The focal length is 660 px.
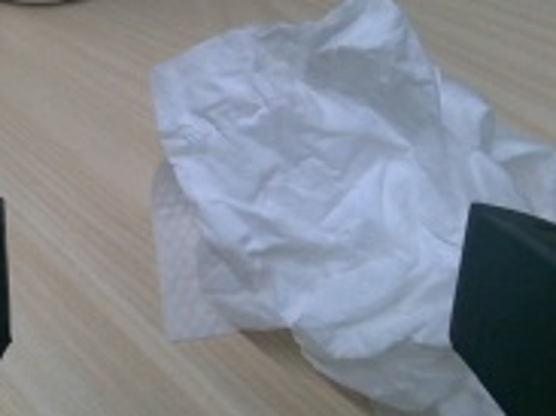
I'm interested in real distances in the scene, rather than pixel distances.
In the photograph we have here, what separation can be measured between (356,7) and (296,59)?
0.01 meters

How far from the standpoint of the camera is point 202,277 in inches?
5.76

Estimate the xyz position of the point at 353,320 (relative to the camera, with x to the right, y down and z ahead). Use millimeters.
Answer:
(14, 21, 130)

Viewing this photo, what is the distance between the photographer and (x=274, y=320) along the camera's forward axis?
5.36 inches

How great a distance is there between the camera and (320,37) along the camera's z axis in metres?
0.13

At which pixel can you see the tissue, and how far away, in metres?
(344, 226), 0.138 metres

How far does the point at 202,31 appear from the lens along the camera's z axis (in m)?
0.23

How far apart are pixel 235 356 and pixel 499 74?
0.12 meters

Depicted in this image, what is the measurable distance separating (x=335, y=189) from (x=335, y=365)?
3.5 cm

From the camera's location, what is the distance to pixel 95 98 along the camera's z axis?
0.691 ft

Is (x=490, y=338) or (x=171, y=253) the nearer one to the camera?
(x=490, y=338)

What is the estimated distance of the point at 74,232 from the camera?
17.8 centimetres

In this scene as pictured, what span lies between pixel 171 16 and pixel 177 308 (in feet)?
0.40

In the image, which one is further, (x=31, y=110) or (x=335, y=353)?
(x=31, y=110)

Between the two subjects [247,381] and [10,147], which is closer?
[247,381]

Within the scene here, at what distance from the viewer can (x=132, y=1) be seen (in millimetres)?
243

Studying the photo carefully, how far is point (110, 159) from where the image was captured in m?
0.19

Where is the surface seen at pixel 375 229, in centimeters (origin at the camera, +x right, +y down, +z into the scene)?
(1.9, 0.4, 13.8)
